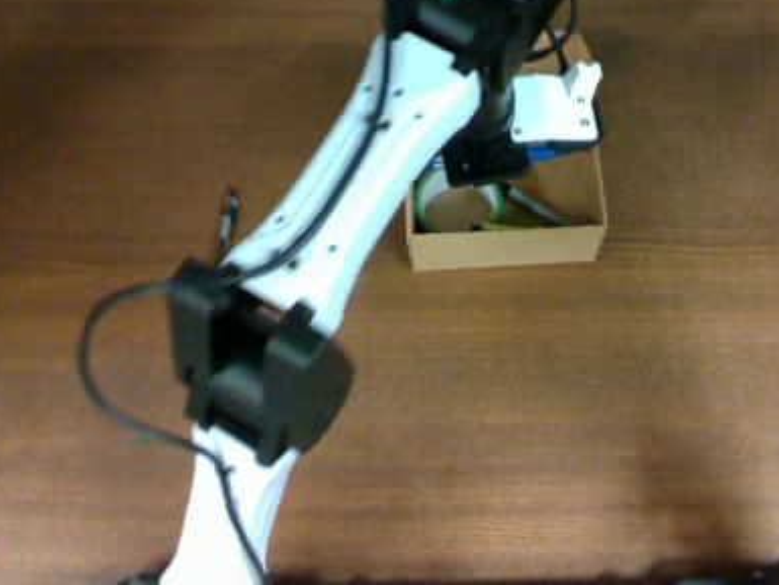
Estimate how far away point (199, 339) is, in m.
0.510
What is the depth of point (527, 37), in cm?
57.8
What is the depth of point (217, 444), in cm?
56.9
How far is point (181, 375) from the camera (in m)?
0.549
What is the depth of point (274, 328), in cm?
55.6
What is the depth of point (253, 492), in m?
0.581
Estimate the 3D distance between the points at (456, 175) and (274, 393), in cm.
26.1
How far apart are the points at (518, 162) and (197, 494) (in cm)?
32.8
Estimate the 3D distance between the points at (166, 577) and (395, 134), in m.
0.376
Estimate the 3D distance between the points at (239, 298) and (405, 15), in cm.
19.7
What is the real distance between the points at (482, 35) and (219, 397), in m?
0.263
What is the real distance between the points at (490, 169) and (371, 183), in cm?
21.1
